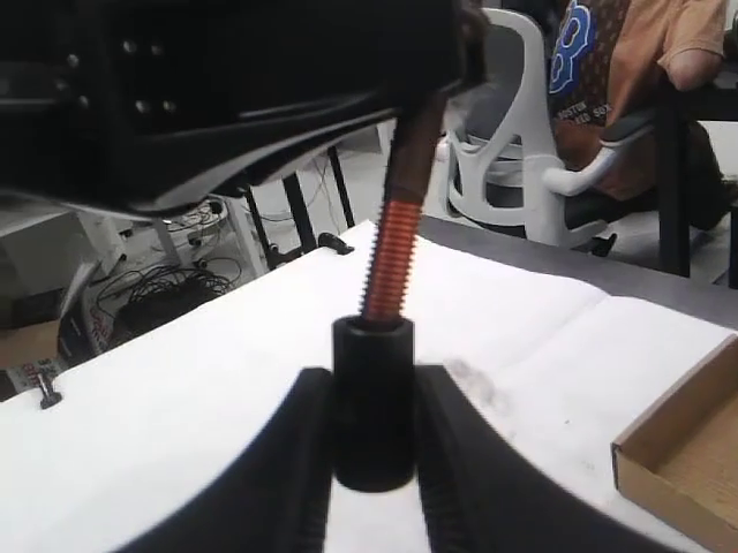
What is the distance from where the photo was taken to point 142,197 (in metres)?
0.120

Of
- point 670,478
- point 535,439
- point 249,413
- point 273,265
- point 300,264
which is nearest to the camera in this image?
point 670,478

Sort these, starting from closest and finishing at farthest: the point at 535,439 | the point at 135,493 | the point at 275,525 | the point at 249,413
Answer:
1. the point at 275,525
2. the point at 535,439
3. the point at 135,493
4. the point at 249,413

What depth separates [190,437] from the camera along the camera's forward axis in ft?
1.703

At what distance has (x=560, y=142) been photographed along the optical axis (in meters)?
1.487

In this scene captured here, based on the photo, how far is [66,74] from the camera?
114mm

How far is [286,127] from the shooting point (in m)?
0.117

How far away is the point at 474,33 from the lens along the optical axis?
0.126m

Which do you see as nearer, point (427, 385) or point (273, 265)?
point (427, 385)

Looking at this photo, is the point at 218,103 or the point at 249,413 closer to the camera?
the point at 218,103

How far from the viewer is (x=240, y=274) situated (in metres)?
2.550

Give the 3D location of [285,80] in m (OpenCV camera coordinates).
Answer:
(-0.017, -0.035, 0.117)

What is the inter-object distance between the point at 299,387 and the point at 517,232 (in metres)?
1.528

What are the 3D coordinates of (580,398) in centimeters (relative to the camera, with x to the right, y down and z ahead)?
(17.0, 11.8, 45.7)

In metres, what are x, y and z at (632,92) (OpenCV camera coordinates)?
(0.612, -0.369, 1.326)

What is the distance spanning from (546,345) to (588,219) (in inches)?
42.26

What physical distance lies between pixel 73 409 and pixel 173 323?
165 mm

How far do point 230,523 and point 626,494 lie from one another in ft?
1.215

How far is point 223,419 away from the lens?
1.746 feet

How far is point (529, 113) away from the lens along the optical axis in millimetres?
1370

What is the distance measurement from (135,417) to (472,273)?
0.401m

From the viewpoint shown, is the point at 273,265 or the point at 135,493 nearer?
the point at 135,493

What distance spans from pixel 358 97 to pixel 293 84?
0.047 ft
